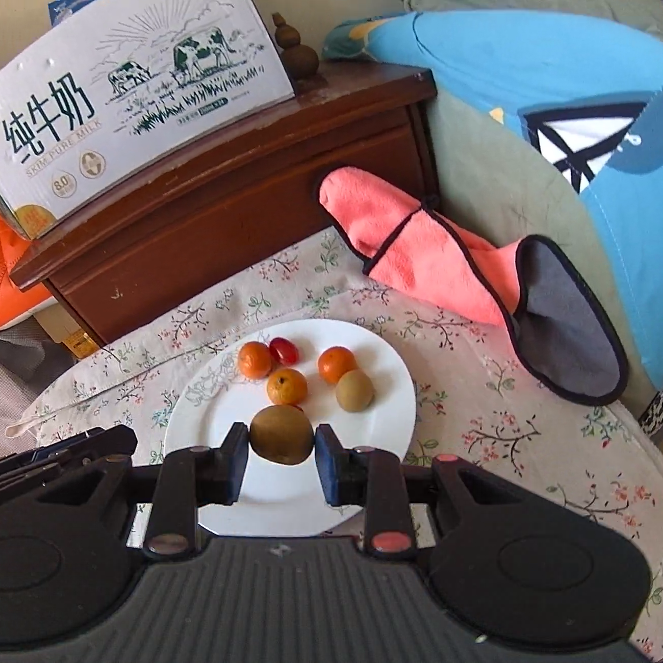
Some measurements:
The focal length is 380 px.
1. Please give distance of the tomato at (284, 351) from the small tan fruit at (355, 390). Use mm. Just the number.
80
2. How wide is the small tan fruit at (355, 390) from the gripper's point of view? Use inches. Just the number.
1.1
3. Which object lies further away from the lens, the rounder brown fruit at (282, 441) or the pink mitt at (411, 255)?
pink mitt
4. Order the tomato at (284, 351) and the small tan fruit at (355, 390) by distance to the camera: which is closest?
small tan fruit
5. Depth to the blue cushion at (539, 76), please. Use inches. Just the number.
5.9
